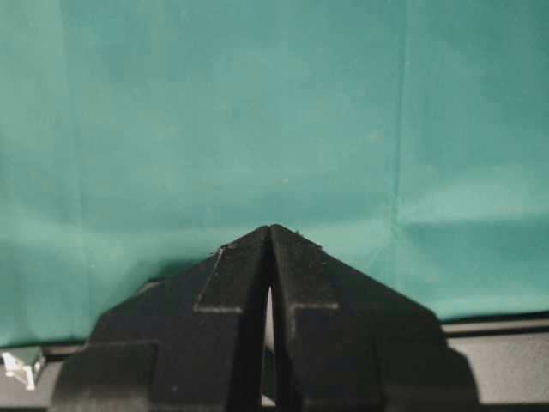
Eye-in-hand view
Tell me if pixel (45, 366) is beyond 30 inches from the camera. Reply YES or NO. NO.
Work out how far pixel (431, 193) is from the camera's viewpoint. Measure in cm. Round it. 39
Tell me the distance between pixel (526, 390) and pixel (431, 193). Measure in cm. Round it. 19
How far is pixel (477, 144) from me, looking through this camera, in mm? 381
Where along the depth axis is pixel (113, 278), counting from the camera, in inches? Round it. 15
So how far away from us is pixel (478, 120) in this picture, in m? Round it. 0.38
